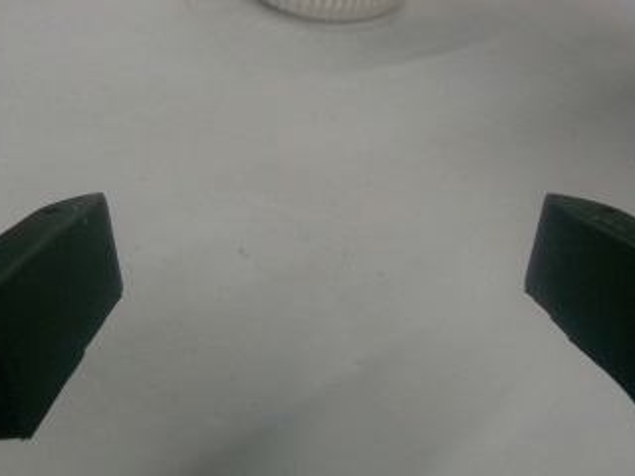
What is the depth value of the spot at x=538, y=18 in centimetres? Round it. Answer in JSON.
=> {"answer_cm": 35}
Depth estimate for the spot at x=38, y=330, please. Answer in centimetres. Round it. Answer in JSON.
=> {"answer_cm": 6}
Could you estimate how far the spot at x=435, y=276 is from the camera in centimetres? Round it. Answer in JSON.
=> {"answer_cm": 19}
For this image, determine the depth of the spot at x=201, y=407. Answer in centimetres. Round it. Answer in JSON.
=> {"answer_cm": 14}
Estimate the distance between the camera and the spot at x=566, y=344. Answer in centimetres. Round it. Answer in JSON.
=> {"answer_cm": 18}
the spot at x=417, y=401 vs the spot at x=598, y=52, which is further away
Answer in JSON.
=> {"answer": "spot at x=598, y=52"}
